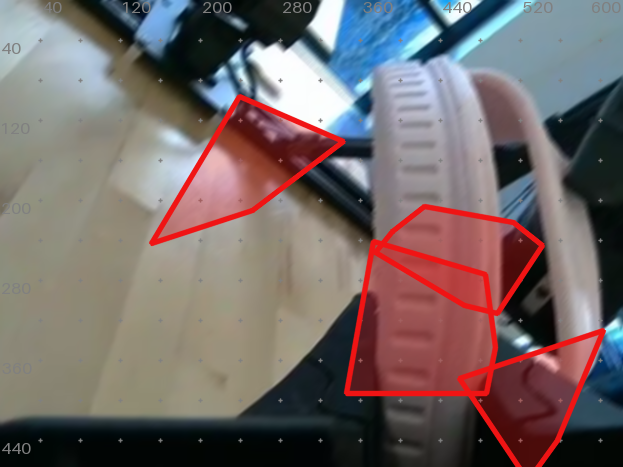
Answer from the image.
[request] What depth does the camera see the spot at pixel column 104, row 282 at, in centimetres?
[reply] 35.9 cm
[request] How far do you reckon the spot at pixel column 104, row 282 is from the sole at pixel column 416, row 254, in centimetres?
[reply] 33.1 cm
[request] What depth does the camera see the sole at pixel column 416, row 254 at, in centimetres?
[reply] 7.1 cm
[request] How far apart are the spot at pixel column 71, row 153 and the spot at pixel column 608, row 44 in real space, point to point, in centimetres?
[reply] 318.4 cm
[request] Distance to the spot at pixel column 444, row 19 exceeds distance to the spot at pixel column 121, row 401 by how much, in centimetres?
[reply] 294.6 cm
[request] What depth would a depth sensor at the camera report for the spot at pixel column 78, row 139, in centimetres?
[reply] 40.9 cm
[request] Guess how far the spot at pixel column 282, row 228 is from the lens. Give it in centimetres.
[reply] 56.6 cm
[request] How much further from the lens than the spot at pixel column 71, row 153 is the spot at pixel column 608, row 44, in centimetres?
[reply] 234.7 cm
